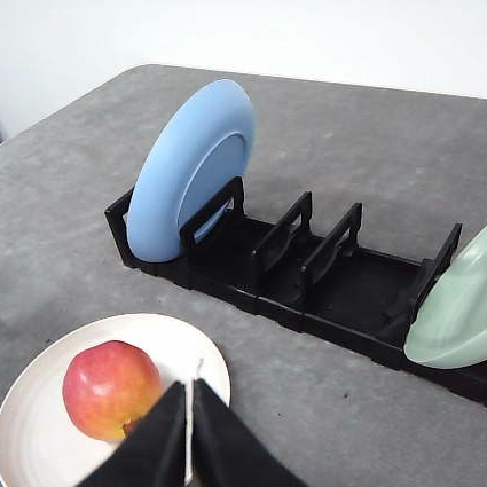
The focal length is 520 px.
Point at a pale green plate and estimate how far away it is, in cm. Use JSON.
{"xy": [484, 289], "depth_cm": 43.1}
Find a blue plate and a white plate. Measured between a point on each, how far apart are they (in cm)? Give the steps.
Blue plate: pixel (202, 149), depth ≈ 45.4 cm
White plate: pixel (44, 457), depth ≈ 42.4 cm
Offset in the image plane ≈ 29.0 cm
Depth offset = 45.4 - 42.4 = 3.0 cm
Total distance = √(offset in the image plane² + depth offset²) = √(29.0² + 3.0²) = 29.2 cm
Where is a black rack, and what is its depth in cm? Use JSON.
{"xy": [339, 291], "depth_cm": 49.4}
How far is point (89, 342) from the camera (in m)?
0.501
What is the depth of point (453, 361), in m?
0.333
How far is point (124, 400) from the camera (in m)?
0.393
